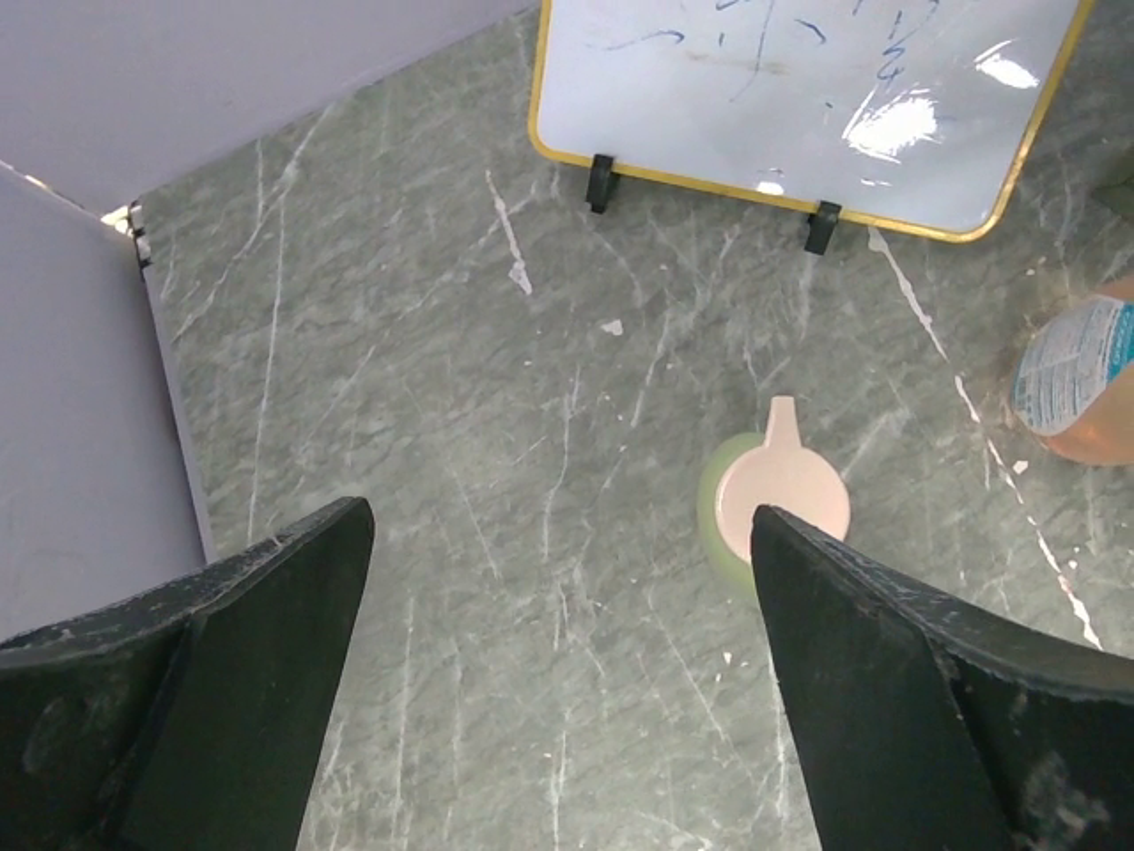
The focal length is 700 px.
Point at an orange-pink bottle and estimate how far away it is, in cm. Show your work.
Pixel: (1072, 389)
Endpoints: (1071, 309), (1071, 458)
Span in pixels = 458 − 309 = 149 px
Real span ≈ 7.5 cm
Distance = focal length × real span ÷ span in pixels = 700 × 7.5 ÷ 149 = 35.2 cm
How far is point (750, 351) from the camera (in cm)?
44.8
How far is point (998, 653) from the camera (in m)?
0.074
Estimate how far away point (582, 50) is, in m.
0.440
